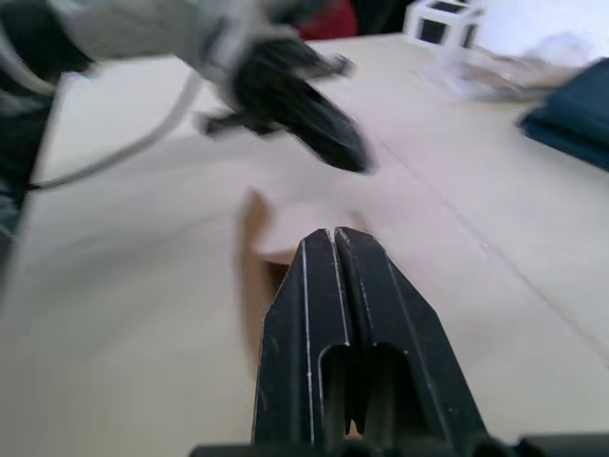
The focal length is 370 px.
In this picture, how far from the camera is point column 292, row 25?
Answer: The z-distance from the camera to point column 292, row 25 is 23.8 centimeters.
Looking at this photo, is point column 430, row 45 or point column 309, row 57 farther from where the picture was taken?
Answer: Of point column 430, row 45 and point column 309, row 57, the one farther from the camera is point column 430, row 45.
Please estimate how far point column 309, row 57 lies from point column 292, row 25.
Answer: distance from point column 309, row 57 to point column 292, row 25 is roughly 3.3 centimeters
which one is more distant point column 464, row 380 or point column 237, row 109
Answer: In this photo, of point column 464, row 380 and point column 237, row 109, the more distant one is point column 237, row 109.
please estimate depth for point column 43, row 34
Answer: The estimated depth of point column 43, row 34 from the camera is 22.5 centimeters.
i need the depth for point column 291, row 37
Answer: The camera is separated from point column 291, row 37 by 22.5 centimeters.
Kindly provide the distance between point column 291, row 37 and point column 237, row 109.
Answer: Straight-line distance, point column 291, row 37 to point column 237, row 109: 5.4 centimeters.
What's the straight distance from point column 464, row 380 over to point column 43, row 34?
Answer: Point column 464, row 380 and point column 43, row 34 are 28.5 centimeters apart.
